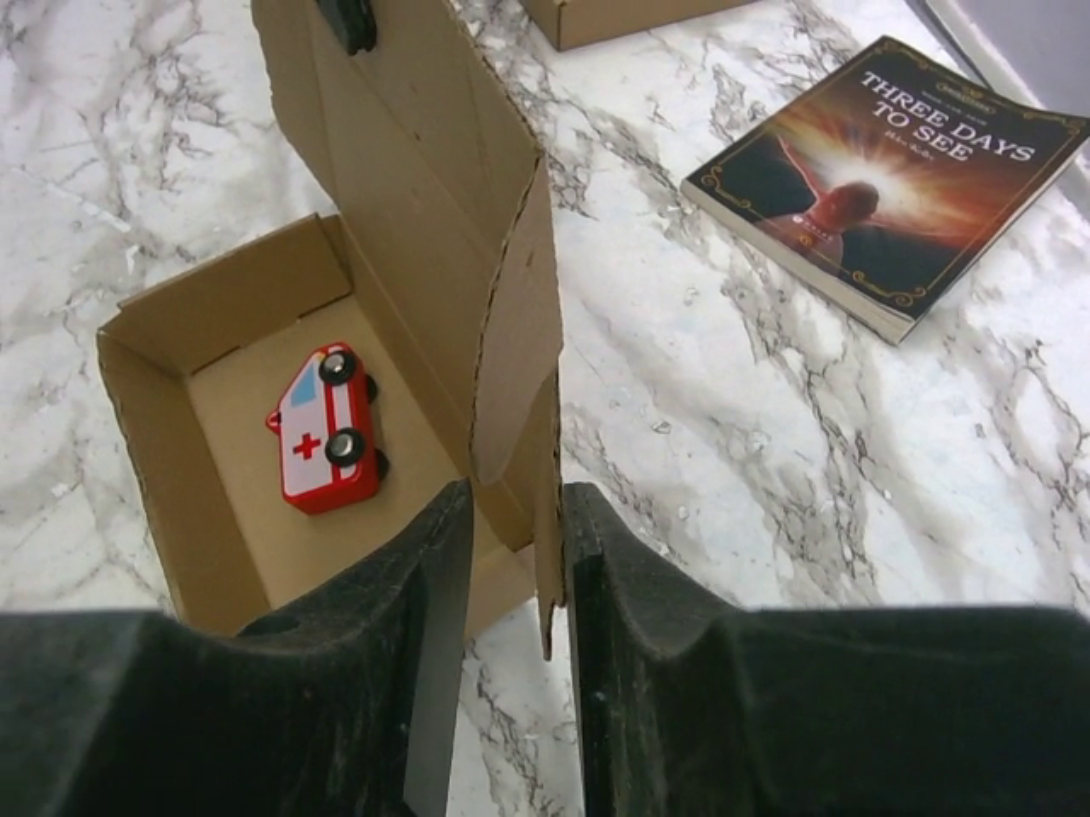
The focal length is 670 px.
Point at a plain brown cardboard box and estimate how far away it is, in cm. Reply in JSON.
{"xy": [430, 273], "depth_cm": 20.2}
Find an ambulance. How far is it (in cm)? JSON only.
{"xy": [334, 467], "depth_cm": 26.3}
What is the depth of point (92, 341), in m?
0.32
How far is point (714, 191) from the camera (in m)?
0.37
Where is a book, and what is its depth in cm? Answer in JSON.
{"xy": [883, 179], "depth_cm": 37.7}
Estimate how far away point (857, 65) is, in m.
0.43
